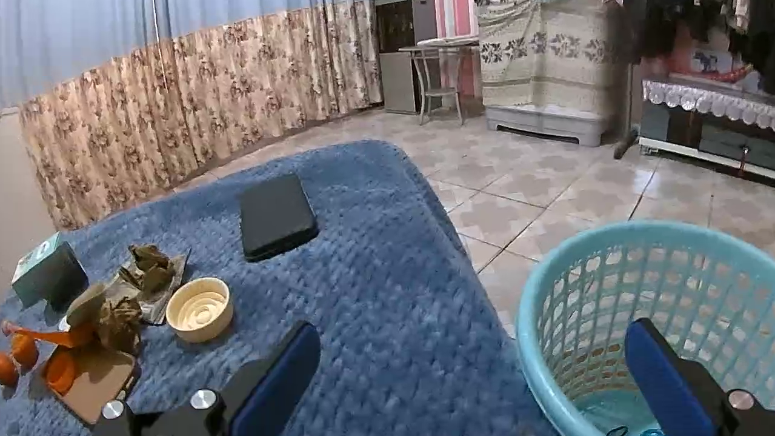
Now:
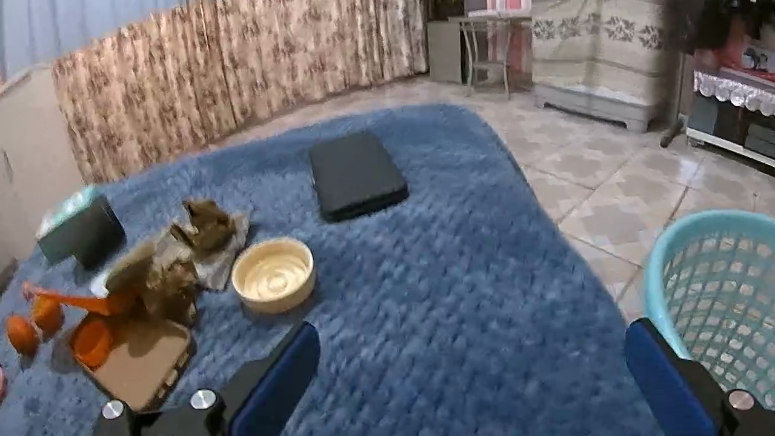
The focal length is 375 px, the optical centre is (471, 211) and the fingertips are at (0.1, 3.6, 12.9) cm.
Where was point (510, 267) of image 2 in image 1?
[396, 294]
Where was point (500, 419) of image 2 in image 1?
[362, 429]
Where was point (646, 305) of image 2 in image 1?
[517, 326]
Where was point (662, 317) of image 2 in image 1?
[530, 335]
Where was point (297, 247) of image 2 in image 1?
[218, 284]
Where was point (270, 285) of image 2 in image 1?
[198, 318]
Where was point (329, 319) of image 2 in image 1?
[241, 346]
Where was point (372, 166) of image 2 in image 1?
[289, 207]
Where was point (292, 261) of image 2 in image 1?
[215, 297]
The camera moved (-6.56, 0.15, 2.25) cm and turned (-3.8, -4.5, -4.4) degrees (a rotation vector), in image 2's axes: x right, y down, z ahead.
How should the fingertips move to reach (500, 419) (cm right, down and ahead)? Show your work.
In image 1: (362, 429)
Lens distortion: too large to triangulate
Depth ≈ 15.8 cm
Right of the camera ≈ 1.4 cm
Down from the camera ≈ 9.9 cm
From the fingertips = (right, down, depth) - fingertips = (1.4, 9.9, 15.8) - (0.1, 3.6, 12.9) = (1.3, 6.3, 2.9) cm
Between the fingers? no
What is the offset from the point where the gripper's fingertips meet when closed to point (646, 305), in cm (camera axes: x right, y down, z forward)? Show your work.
In image 1: (517, 326)
Lens distortion: too large to triangulate
Depth ≈ 20.2 cm
Right of the camera ≈ 10.6 cm
Down from the camera ≈ 5.7 cm
From the fingertips = (right, down, depth) - fingertips = (10.6, 5.7, 20.2) - (0.1, 3.6, 12.9) = (10.5, 2.1, 7.3) cm
Between the fingers? no
